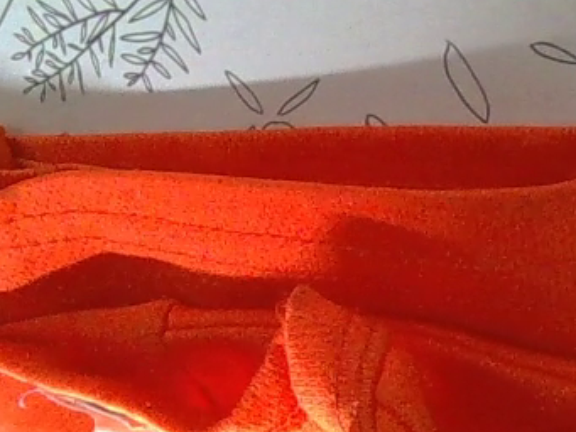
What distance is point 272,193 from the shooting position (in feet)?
0.328

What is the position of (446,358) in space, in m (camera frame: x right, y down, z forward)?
(0.022, 0.020, 0.088)

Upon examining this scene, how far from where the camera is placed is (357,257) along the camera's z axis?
0.316 feet

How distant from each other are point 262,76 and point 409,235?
0.041 metres

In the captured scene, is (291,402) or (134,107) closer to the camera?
(291,402)

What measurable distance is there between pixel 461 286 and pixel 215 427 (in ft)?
0.151

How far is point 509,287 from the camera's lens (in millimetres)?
87

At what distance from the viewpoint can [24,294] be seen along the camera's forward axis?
0.135 m

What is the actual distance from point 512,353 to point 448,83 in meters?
0.041

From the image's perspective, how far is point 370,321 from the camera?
0.297ft

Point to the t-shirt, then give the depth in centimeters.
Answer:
[396, 399], 8.2 centimeters

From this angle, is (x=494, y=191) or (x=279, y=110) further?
(x=279, y=110)

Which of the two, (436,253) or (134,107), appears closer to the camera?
(436,253)

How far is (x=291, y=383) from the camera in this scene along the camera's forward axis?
0.091 metres

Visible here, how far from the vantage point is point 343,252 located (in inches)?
3.83

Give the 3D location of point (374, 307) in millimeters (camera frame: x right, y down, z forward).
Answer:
(13, 14, 98)

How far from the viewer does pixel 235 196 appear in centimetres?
10.3

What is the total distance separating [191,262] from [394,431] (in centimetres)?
4.8
